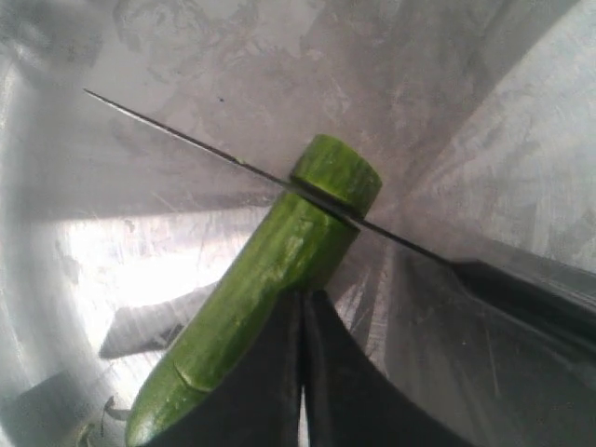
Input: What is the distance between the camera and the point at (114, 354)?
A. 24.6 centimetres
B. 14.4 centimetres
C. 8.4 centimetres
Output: B
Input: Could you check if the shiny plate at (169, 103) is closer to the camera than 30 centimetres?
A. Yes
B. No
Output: A
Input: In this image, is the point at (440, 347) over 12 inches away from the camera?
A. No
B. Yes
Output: A
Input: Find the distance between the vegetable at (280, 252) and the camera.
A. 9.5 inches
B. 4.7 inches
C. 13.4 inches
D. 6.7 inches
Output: B
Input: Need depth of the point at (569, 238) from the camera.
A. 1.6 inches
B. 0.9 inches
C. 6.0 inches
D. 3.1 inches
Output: C
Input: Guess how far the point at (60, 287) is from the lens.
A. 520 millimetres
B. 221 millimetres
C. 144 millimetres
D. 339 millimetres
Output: C
